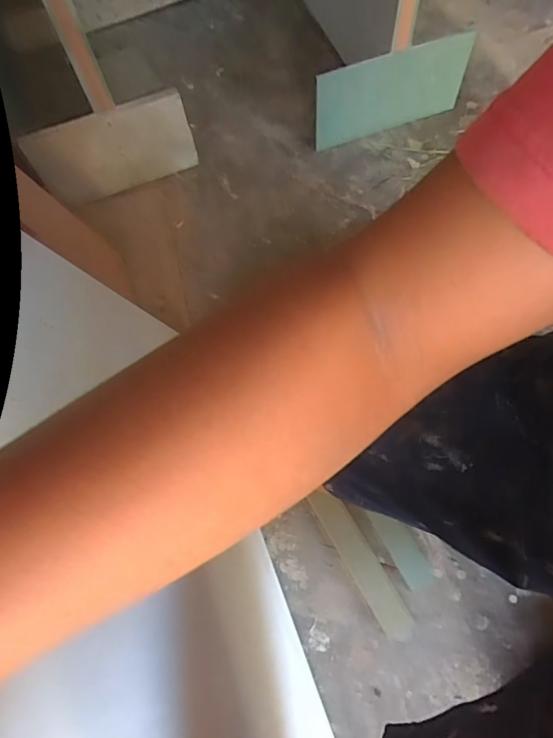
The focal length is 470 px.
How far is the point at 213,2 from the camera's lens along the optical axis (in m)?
1.066

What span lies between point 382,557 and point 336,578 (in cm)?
6.4

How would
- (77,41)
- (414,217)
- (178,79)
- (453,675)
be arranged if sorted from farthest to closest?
(178,79)
(77,41)
(453,675)
(414,217)

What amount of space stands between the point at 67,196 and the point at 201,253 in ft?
0.869

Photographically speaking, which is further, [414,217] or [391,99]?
[391,99]

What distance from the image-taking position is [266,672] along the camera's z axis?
0.479 m

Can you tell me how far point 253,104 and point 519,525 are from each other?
0.868 meters

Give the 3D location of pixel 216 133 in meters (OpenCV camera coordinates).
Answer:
(-0.115, -0.451, 0.896)

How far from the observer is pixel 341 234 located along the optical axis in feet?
2.654

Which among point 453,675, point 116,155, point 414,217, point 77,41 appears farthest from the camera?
point 116,155

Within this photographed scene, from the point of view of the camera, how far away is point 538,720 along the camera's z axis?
0.292 m

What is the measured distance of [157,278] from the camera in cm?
76.0

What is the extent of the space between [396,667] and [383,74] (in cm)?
86.5

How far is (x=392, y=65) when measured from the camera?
2.488 ft

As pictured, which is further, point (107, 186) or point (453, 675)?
point (107, 186)

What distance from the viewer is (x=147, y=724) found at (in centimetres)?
29.9

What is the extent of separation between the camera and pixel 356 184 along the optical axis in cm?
84.8

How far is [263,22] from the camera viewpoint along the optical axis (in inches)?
40.59

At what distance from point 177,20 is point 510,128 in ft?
3.888

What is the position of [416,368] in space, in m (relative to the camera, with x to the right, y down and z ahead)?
(0.056, 0.000, 0.188)

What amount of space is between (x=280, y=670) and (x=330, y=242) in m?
0.626

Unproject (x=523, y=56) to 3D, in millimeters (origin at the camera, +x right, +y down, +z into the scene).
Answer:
(525, -664, 992)

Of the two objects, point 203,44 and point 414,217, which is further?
point 203,44
